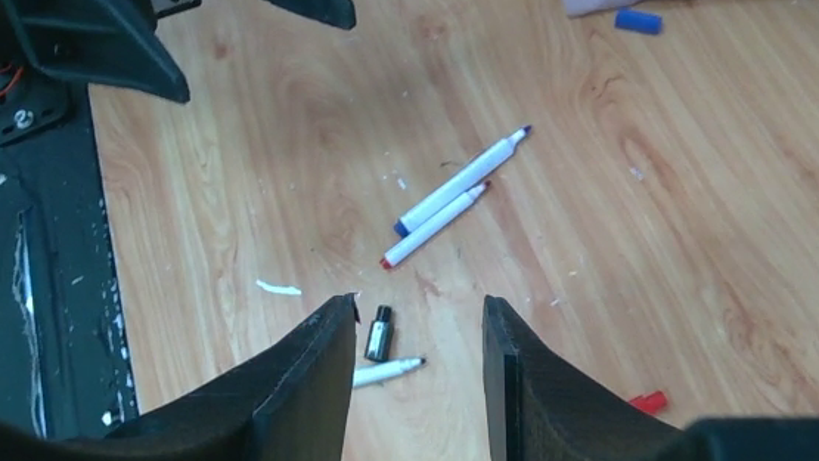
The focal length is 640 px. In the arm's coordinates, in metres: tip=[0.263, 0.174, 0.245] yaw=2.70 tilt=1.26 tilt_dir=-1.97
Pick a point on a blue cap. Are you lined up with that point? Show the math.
Blue cap: at (638, 21)
Where the gripper would land if lowered vertically: (494, 419)
Error right in the picture ≈ 0.108 m
Error up in the picture ≈ 0.254 m
Picture right, in the arm's axes = (cos(yaw), sin(yaw)) = (cos(2.70), sin(2.70)) = (-0.904, 0.427)
Picture up, in the arm's axes = (-sin(yaw), cos(yaw)) = (-0.427, -0.904)
Move = error right × picture right + error up × picture up = 0.108 × (-0.904, 0.427) + 0.254 × (-0.427, -0.904) = (-0.206, -0.184) m
New position = tip + move = (0.263, 0.174) + (-0.206, -0.184) = (0.057, -0.010) m
Length of the move = √((-0.206)² + (-0.184)²) = 0.276 m
Lined up (within 0.02 m)? 0.276 ≥ 0.02, so no
